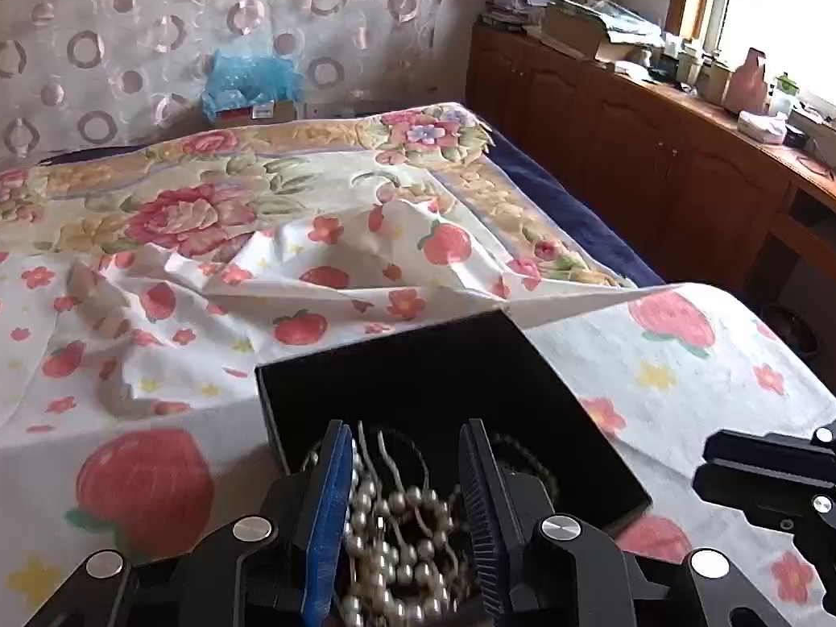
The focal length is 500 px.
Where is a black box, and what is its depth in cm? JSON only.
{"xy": [419, 383], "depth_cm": 24.2}
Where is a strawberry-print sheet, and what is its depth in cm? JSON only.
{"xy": [66, 404], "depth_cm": 47.4}
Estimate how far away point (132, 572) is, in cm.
6.6
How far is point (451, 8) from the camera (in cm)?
183.1
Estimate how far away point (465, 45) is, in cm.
197.0
